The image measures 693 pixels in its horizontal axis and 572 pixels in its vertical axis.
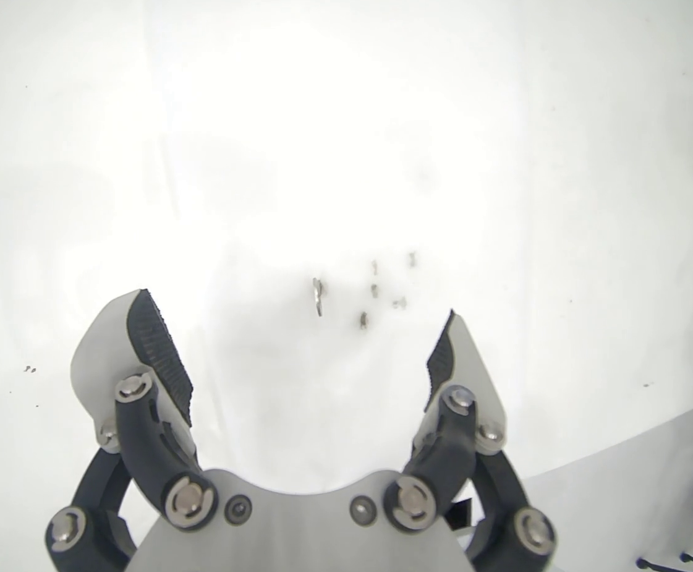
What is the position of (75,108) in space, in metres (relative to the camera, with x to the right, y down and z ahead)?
(-0.129, -0.087, 0.124)

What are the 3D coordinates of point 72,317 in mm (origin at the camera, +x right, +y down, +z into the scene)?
(-145, 16, 135)

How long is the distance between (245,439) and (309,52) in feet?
0.719

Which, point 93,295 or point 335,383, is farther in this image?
point 335,383

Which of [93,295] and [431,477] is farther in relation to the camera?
[93,295]

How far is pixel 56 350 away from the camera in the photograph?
0.443 ft

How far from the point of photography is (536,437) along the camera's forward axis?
237 mm

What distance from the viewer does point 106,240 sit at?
13.5cm

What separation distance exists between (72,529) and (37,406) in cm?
14.0

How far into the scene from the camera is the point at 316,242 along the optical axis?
16.5 centimetres

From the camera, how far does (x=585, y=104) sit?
0.198 m

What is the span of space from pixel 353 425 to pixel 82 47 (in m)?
0.253

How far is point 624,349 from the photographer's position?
24.3 centimetres

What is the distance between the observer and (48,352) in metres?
0.134

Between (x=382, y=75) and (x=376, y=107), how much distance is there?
16 millimetres

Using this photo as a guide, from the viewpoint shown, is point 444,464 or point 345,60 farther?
point 345,60

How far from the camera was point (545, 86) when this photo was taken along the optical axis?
18.9cm

